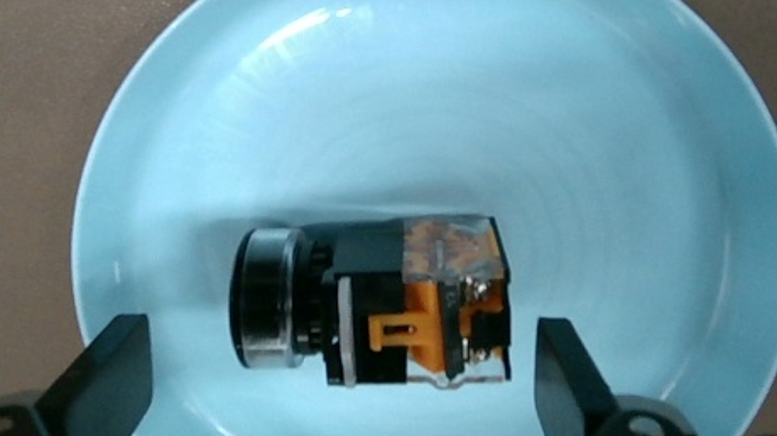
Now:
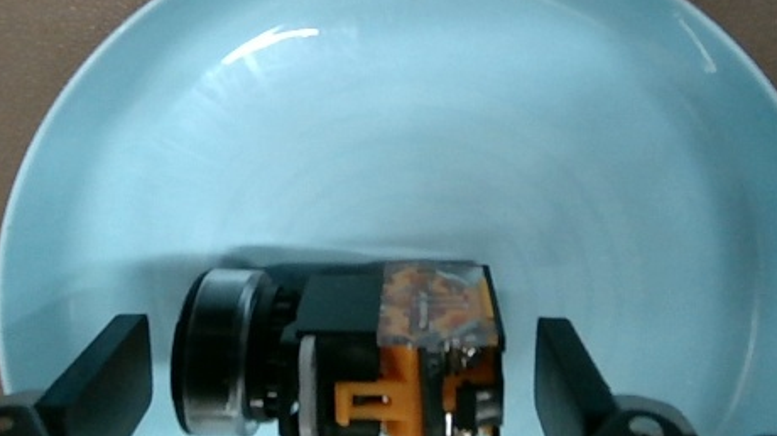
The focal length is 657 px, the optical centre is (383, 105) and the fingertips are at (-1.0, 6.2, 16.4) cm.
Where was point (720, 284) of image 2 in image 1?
[696, 230]
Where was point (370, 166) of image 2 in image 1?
[390, 134]
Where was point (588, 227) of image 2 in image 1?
[580, 182]
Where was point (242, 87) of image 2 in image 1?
[274, 70]
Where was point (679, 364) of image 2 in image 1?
[663, 296]
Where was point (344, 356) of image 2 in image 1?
[376, 290]
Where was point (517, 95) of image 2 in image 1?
[516, 71]
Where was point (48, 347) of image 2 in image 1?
[118, 300]
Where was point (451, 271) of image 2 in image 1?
[462, 223]
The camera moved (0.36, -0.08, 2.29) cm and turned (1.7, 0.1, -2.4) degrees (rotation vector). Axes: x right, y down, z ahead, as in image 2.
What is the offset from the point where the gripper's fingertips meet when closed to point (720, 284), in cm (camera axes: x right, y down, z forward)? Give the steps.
In image 1: (696, 230)
Lens distortion: small
Without the rotation = (696, 230) rotated by (-1.7, -0.1, 2.4) degrees = (691, 263)
Shift in x = 691 − 720 = -29 px
Pixels from centre = 691 − 383 = 308 px
Depth = (focal length × move right − pixels from centre × move ahead) ÷ shift = (657 × 0.36 − 308 × 2.29) ÷ (-29) = (236.52 − 705.32) ÷ (-29) = -468.8 ÷ (-29) = 16.2 cm
Right of the camera = (x − centre x) × depth ÷ focal length = (720 − 383) × 16.2 ÷ 657 = 8.3 cm
Down from the camera = (y − centre y) × depth ÷ focal length = (284 − 105) × 16.2 ÷ 657 = 4.4 cm
From the fingertips = (right, down, depth) − fingertips = (8.3, 4.4, 16.2) − (-1.0, 6.2, 16.4) = (9.3, -1.8, -0.2) cm
Would the fingertips close on that exact spot? no
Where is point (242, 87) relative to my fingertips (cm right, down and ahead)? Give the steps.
In image 1: (274, 70)
Lens distortion: small
Without the rotation = (274, 70) rotated by (-1.7, -0.1, 2.4) degrees = (274, 85)
Shift in x = 274 − 242 = 32 px
Pixels from centre = 274 − 383 = -109 px
Depth = (focal length × move right − pixels from centre × move ahead) ÷ shift = (657 × 0.36 − (-109) × 2.29) ÷ 32 = (236.52 − (-249.61)) ÷ 32 = 486.13 ÷ 32 = 15.2 cm
Right of the camera = (x − centre x) × depth ÷ focal length = (242 − 383) × 15.2 ÷ 657 = -3.3 cm
Down from the camera = (y − centre y) × depth ÷ focal length = (87 − 105) × 15.2 ÷ 657 = -0.4 cm
From the fingertips = (right, down, depth) − fingertips = (-3.3, -0.4, 15.2) − (-1.0, 6.2, 16.4) = (-2.3, -6.6, -1.2) cm
Would the fingertips close on that exact spot? no
